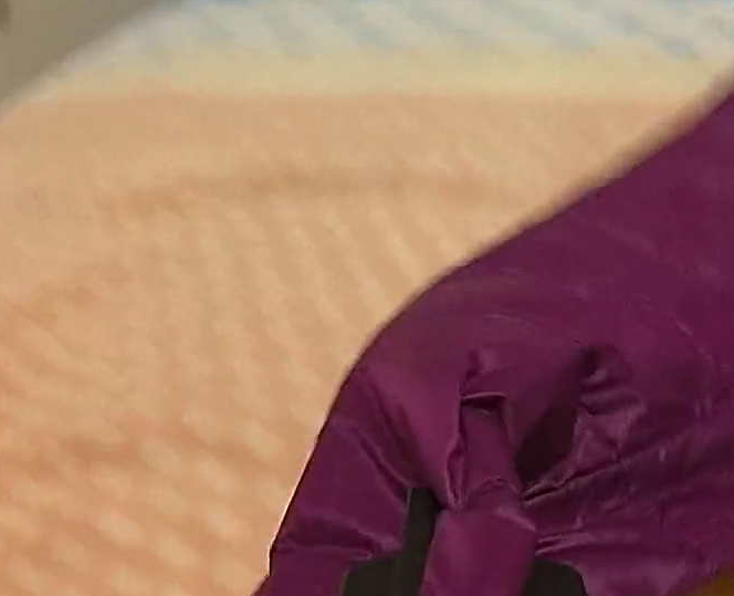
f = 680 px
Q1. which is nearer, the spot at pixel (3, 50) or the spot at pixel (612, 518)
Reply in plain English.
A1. Between the spot at pixel (3, 50) and the spot at pixel (612, 518), the lens is nearest to the spot at pixel (612, 518).

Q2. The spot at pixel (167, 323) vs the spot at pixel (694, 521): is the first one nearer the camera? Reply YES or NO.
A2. NO

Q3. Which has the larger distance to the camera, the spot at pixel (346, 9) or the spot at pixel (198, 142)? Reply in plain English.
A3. Ranking the spot at pixel (346, 9) and the spot at pixel (198, 142) by depth, the farther comes out as the spot at pixel (346, 9).

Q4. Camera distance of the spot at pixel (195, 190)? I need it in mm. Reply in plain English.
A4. The z-distance from the camera to the spot at pixel (195, 190) is 365 millimetres.

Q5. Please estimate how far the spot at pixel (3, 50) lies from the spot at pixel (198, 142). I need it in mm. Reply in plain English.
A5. Taking depth into account, the spot at pixel (3, 50) and the spot at pixel (198, 142) are 1250 millimetres apart.

